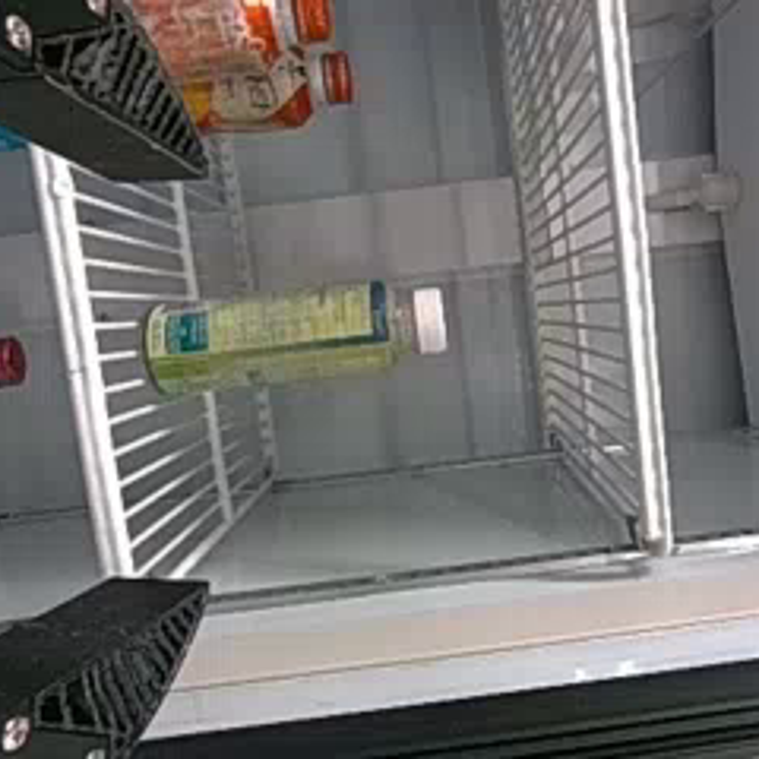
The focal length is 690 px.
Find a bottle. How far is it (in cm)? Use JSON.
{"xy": [320, 333], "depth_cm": 40.1}
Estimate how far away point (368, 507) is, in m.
0.563
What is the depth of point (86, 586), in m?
0.452
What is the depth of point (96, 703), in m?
0.129
